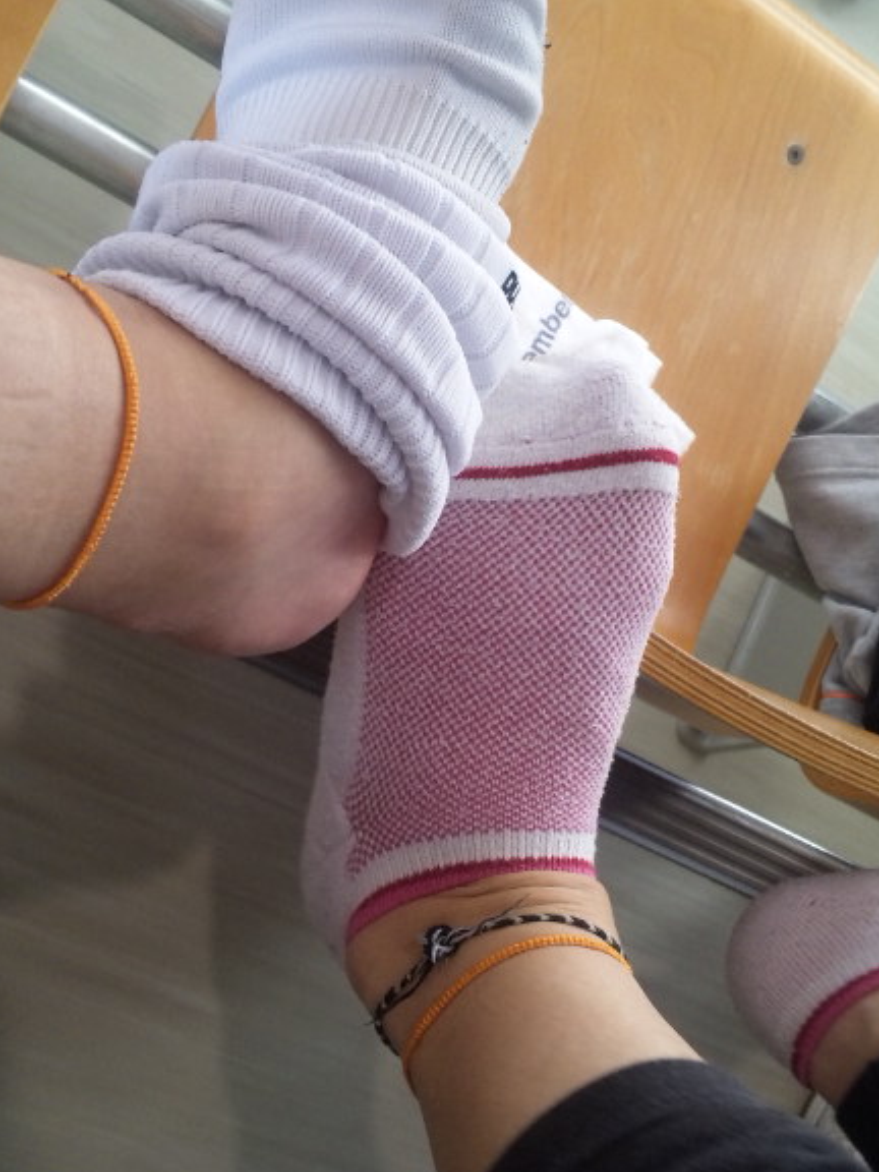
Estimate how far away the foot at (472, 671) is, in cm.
39.5
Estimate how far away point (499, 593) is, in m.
0.355
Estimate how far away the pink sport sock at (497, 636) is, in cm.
39.5
